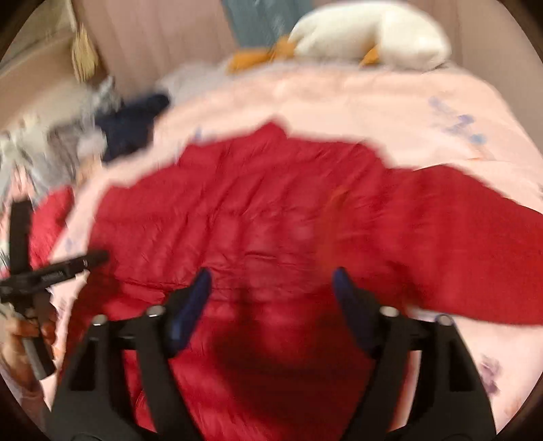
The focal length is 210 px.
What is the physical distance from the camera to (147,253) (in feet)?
0.667

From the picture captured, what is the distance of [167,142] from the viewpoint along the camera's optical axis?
497 mm

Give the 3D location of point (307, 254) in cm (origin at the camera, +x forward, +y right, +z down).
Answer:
(15.6, 2.7, 2.9)

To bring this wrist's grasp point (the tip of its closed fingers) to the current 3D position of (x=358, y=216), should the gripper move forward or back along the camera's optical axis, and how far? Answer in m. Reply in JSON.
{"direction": "forward", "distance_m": 0.035}

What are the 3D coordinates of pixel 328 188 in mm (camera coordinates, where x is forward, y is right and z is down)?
(194, 53, -27)

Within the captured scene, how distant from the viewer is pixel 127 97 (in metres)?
1.097

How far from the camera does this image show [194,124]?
1.621ft

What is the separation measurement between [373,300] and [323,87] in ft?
1.463

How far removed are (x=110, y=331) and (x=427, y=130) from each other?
42.0cm

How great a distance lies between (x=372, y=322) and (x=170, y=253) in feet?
0.647

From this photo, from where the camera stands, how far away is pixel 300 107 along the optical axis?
396 mm

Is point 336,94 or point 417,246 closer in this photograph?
point 417,246

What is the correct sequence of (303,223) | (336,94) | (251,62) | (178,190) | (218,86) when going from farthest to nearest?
(251,62) → (218,86) → (336,94) → (178,190) → (303,223)

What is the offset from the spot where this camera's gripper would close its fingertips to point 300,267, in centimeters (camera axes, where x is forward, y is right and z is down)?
(2.1, 2.0, 0.1)

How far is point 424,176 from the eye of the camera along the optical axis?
6.43 inches

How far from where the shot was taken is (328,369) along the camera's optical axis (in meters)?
0.099

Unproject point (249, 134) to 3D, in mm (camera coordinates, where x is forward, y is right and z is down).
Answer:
(297, -33, -124)

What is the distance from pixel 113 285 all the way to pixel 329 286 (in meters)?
0.236

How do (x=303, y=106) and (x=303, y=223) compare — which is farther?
(x=303, y=106)

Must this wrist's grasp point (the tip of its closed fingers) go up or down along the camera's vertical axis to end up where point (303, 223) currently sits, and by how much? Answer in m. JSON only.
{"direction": "up", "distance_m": 0.030}

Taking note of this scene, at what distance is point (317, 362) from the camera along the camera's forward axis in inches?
4.09

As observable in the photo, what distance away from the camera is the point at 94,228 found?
255 millimetres

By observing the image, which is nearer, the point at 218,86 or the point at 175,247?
the point at 175,247

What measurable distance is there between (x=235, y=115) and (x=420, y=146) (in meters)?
0.404

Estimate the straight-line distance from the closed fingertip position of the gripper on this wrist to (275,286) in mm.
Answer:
22

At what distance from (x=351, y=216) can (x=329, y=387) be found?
0.430 ft

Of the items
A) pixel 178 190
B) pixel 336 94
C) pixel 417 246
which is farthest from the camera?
pixel 336 94
